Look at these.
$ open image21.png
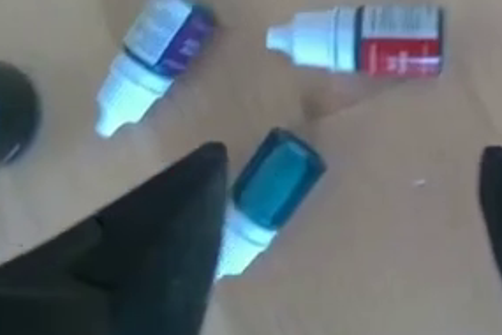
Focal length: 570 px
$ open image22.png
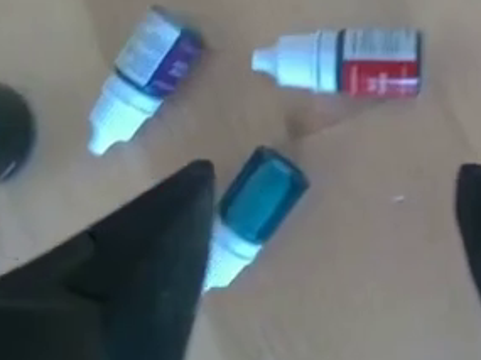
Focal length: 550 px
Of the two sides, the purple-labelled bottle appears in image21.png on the left.
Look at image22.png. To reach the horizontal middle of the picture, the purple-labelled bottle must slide right.
